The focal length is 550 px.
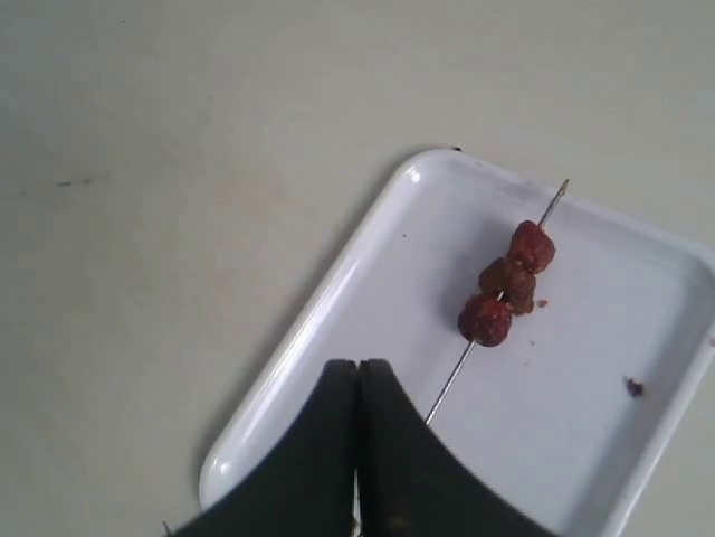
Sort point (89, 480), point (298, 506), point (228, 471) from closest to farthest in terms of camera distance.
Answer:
point (298, 506) < point (228, 471) < point (89, 480)

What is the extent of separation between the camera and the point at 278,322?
1.159 feet

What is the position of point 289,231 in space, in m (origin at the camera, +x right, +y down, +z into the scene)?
(-0.046, -0.011, 0.379)

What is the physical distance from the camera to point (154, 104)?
1.584ft

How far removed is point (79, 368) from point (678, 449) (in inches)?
14.69

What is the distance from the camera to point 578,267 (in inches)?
11.80

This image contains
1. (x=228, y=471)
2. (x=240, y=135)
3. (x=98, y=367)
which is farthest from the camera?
(x=240, y=135)

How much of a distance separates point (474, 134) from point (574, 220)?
88 millimetres

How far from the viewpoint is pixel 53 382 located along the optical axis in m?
0.401

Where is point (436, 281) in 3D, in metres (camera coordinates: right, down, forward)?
(0.047, 0.020, 0.325)

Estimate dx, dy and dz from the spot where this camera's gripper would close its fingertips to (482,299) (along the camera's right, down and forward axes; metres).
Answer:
(0.067, -0.004, 0.171)

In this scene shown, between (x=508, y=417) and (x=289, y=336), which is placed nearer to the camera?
(x=508, y=417)

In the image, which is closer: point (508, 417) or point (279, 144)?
point (508, 417)

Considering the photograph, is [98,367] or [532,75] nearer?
[532,75]

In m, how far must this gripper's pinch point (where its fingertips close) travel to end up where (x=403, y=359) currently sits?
0.198

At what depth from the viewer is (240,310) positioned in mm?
368

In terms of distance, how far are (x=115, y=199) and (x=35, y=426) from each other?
17.8 cm

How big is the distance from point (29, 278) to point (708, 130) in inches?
19.32

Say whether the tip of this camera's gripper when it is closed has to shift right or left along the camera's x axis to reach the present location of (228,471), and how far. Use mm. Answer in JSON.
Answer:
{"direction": "left", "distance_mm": 74}

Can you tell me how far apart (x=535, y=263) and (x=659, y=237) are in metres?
0.064

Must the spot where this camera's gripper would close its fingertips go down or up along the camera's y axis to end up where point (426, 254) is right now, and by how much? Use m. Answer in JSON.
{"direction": "up", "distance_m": 0.027}

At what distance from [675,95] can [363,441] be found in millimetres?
317

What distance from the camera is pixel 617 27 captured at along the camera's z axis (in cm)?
35.5

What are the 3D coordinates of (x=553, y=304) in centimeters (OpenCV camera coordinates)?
(10.6, 3.1, 29.6)

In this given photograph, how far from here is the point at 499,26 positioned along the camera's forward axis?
15.22 inches

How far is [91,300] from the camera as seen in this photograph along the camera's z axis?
1.373ft

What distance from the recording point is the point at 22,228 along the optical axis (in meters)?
0.479
